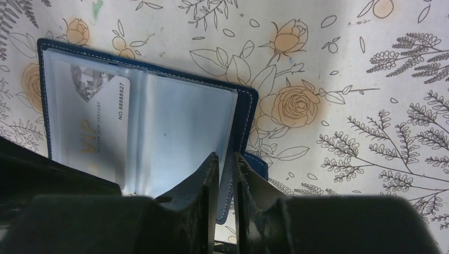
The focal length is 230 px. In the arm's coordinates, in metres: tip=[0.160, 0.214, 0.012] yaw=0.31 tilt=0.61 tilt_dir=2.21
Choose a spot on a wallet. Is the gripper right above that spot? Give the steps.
Wallet: pixel (141, 116)
Going straight down, the gripper lands at: (225, 157)
Error right in the image ≈ -0.056 m
Error up in the image ≈ 0.026 m
Image right, in the arm's axes = (cos(yaw), sin(yaw)) = (cos(0.31), sin(0.31)) = (0.952, 0.305)
Image up, in the arm's axes = (-sin(yaw), cos(yaw)) = (-0.305, 0.952)
Move = error right · image right + error up · image up = -0.056 · (0.952, 0.305) + 0.026 · (-0.305, 0.952) = (-0.061, 0.008) m
Goal = tip + move = (0.160, 0.214) + (-0.061, 0.008) = (0.099, 0.222) m
Distance to move = √((-0.061)² + 0.008²) = 0.062 m
Lined up (within 0.02 m)? 0.062 ≥ 0.02, so no
